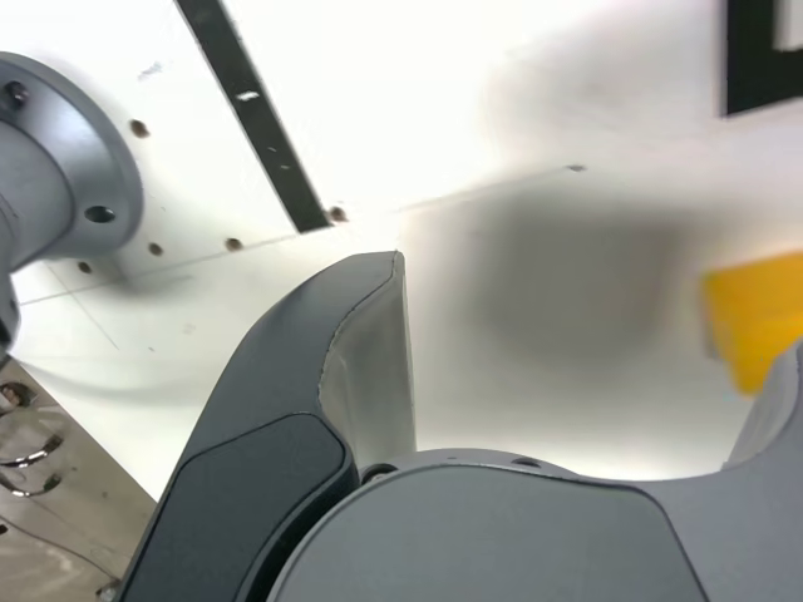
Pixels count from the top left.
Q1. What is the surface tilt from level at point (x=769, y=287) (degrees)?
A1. 90

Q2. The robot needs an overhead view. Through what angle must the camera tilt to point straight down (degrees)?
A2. 38

